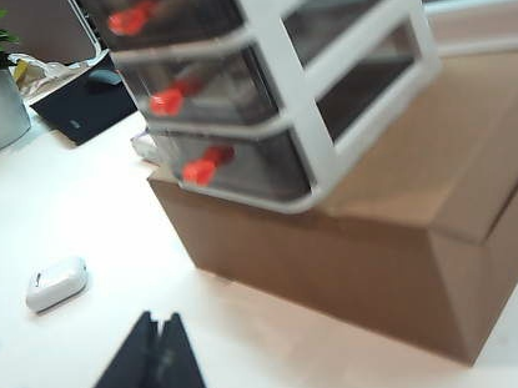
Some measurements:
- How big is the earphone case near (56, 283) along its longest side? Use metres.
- approximately 0.057 m
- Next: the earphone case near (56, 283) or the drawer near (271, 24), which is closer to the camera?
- the drawer
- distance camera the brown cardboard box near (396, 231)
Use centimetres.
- approximately 28.2 cm
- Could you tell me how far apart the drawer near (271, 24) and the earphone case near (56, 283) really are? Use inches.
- approximately 13.5 in
